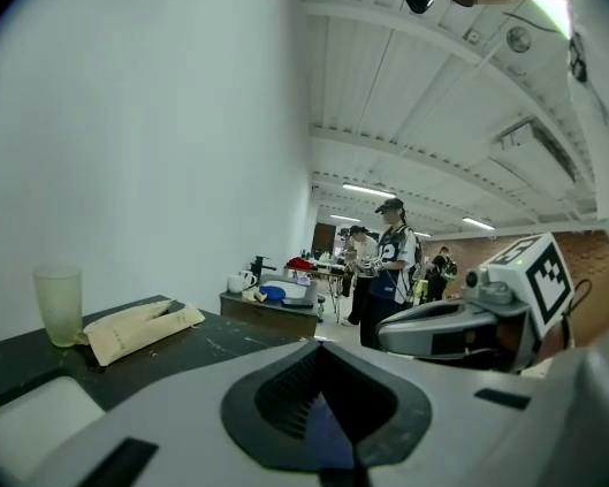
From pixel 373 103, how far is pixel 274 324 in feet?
8.648

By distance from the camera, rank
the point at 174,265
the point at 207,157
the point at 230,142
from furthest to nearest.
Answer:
the point at 230,142 > the point at 207,157 > the point at 174,265

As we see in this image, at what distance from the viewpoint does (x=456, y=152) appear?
2.121 m

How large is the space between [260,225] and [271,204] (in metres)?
0.257

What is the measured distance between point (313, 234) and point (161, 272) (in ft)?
12.565

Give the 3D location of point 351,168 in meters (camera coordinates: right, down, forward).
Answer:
(1.013, -1.656, 3.581)

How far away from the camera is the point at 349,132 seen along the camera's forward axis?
253.7 centimetres

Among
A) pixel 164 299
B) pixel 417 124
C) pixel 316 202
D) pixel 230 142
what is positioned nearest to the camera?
pixel 164 299

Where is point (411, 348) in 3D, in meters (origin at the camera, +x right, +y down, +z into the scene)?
(0.088, 0.087, 0.114)

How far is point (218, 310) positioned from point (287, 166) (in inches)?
56.74

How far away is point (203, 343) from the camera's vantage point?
0.808ft

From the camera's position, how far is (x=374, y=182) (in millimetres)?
3880

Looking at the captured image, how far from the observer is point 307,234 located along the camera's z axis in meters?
4.079

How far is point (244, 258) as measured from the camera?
105.2 cm

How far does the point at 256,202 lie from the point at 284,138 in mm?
734

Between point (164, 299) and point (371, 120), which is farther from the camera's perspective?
point (371, 120)

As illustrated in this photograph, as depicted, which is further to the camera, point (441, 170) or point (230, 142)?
point (441, 170)

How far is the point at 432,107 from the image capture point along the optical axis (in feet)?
5.004

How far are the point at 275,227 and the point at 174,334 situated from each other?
1.459 m

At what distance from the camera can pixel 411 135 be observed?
2160mm

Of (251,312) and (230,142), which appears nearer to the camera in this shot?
(230,142)

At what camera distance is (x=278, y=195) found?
1549 mm

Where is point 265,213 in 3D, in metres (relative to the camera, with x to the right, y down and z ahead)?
(-0.298, -0.229, 1.309)
